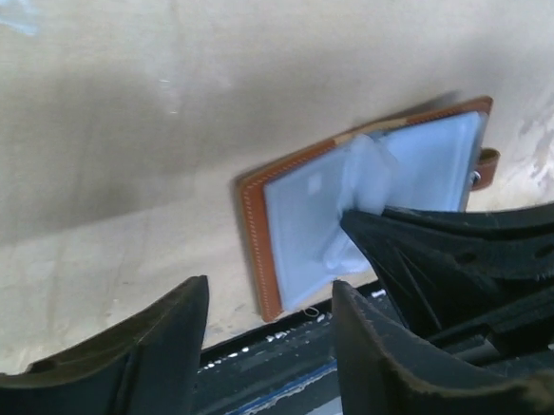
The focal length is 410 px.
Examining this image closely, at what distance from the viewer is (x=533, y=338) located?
0.159 meters

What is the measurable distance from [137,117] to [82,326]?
0.099 meters

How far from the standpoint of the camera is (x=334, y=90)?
0.192 meters

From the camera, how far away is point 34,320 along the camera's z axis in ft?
0.555

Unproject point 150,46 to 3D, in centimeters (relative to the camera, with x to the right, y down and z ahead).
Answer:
(-4.3, -5.5, 14.1)

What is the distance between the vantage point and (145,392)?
0.261 ft

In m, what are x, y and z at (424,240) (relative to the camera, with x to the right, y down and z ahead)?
(0.071, 0.016, 0.194)

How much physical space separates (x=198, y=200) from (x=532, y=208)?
0.493 feet

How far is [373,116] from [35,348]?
193 millimetres

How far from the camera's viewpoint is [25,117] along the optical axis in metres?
0.132

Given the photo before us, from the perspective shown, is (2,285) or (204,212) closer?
(2,285)

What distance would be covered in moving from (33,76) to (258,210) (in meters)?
0.105

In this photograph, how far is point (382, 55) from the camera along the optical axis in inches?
7.74

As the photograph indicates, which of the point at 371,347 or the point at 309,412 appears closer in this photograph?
the point at 371,347

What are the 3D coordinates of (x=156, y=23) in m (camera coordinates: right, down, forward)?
(-0.040, -0.061, 0.139)

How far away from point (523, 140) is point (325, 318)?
20.8 centimetres

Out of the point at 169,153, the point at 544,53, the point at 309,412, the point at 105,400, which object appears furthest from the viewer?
the point at 309,412

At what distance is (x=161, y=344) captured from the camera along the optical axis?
8.9cm

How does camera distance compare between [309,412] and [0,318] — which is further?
[309,412]

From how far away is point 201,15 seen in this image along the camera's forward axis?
145 mm

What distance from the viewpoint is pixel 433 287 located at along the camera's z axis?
20.0 cm

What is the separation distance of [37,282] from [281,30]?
138mm

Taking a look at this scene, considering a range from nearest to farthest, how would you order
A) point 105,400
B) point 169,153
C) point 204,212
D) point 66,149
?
point 105,400
point 66,149
point 169,153
point 204,212
